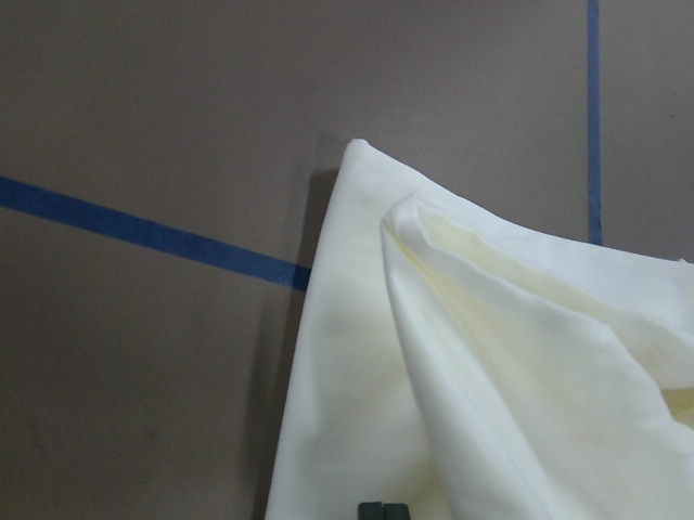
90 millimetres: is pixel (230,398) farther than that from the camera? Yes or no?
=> Yes.
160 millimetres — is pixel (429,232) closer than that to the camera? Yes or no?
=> No.
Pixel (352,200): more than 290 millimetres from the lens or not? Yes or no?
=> No.
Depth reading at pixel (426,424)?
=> 193 millimetres.
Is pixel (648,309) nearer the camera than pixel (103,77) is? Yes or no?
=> No.
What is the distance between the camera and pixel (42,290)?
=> 161 millimetres.
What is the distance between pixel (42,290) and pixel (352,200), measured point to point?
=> 117 millimetres.
